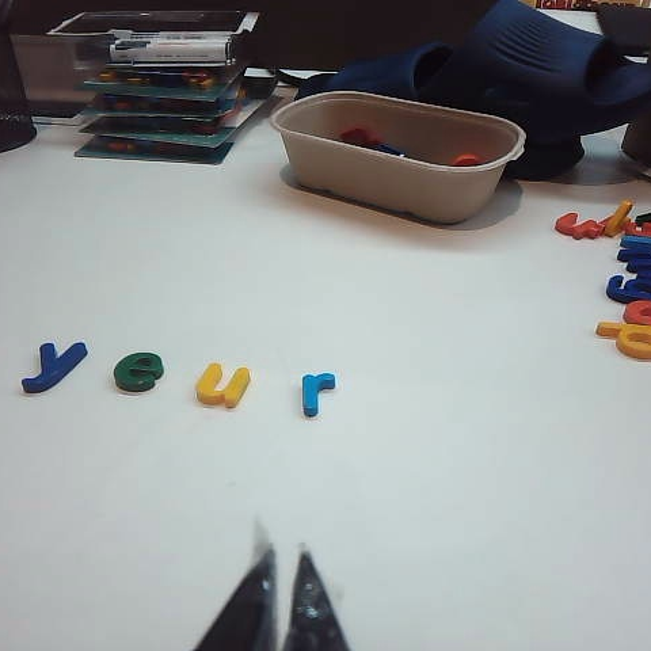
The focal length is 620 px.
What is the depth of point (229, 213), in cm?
45.3
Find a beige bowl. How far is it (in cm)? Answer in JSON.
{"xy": [393, 160], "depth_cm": 41.7}
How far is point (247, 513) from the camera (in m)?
0.246
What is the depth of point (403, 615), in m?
0.213
